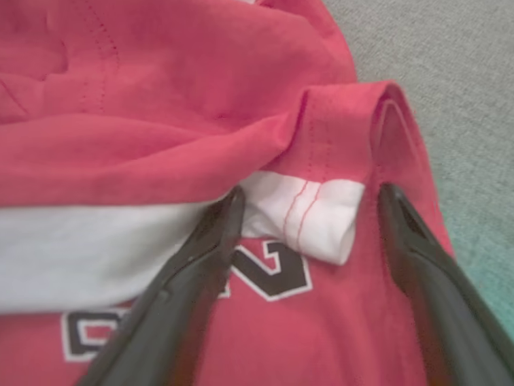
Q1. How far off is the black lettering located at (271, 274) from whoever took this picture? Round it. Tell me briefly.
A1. Estimated at 9 centimeters.

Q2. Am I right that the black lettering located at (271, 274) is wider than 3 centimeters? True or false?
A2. False

